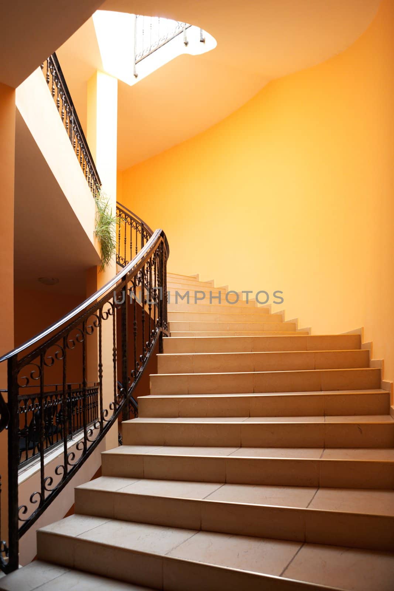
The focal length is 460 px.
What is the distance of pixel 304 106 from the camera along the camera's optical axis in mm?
6852

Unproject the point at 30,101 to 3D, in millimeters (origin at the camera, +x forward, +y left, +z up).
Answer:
(3695, 1339, 1564)

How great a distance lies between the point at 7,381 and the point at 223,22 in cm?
445

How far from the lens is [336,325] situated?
18.2 ft

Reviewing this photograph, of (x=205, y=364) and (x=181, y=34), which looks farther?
(x=181, y=34)

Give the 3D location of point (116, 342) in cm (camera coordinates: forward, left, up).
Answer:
(770, 135, -79)

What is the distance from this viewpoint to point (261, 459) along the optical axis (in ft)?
8.99

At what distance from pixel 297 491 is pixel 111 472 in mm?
1258

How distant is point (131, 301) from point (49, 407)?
7.10ft

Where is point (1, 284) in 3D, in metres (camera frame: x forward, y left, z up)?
(2.89, 1.23, 0.07)

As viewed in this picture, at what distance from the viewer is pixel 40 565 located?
2422 mm

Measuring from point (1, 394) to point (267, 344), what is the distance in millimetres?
2707

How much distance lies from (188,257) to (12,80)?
6229 millimetres

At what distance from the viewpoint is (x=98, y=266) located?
7.42m

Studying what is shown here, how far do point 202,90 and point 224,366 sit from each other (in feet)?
19.5

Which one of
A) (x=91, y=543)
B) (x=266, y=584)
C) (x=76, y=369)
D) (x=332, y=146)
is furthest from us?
(x=76, y=369)

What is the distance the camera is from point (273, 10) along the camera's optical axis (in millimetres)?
5027

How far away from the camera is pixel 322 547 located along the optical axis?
7.17ft

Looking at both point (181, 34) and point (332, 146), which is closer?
point (332, 146)

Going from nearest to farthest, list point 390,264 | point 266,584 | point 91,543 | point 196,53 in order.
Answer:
1. point 266,584
2. point 91,543
3. point 390,264
4. point 196,53

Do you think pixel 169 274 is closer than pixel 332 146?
No

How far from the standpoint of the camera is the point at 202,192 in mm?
8961

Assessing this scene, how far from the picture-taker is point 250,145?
26.5 ft
